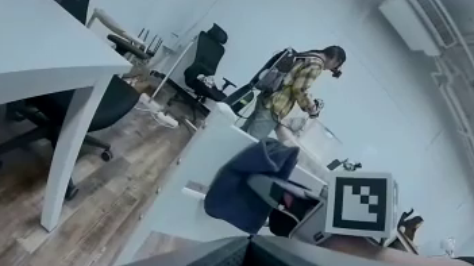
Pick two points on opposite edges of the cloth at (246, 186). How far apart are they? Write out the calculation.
Actual span ≈ 13.9 cm
Opposite edges: (228, 220), (272, 139)
Apparent span = √((272 - 228)² + (220 - 139)²) = 92 px
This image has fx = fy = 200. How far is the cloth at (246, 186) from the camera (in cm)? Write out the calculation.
Depth = focal length · actual span / apparent span = 200 · 13.9 / 92 = 30.2 cm
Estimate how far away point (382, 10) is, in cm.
215.5
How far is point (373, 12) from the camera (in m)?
2.316
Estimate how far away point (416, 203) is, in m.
3.252
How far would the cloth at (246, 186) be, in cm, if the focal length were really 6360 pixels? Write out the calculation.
Depth = focal length · actual span / apparent span = 6360 · 13.9 / 92 = 960.9 cm
